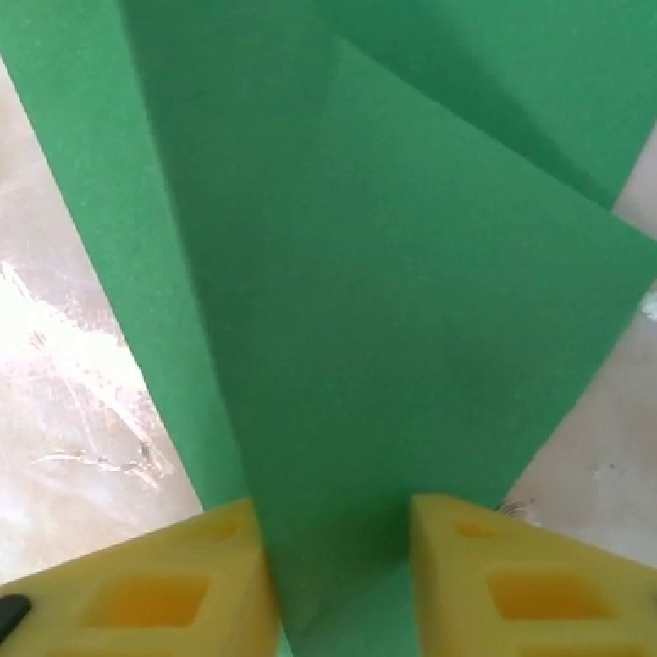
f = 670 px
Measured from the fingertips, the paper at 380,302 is 3.2 cm away.
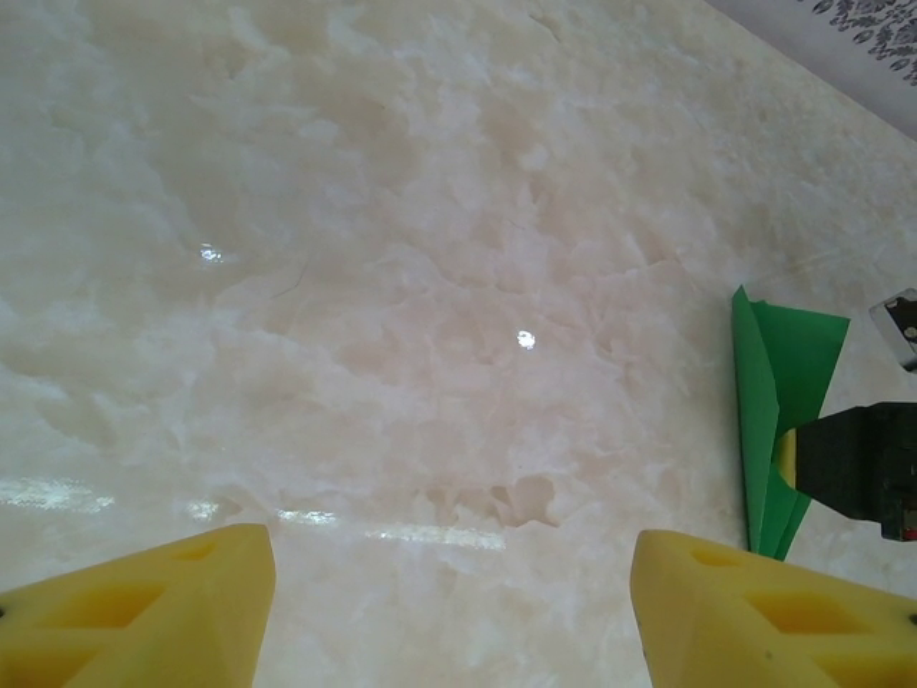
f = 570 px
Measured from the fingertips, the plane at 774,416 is 29.5 cm away.
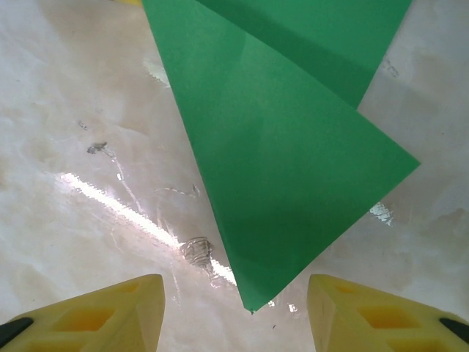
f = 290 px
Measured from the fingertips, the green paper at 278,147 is 5.8 cm away.
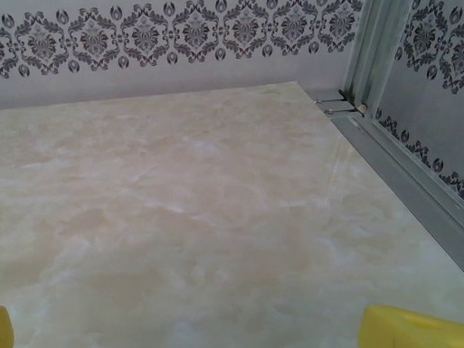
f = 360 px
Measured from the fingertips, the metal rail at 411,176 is 33.1 cm away.
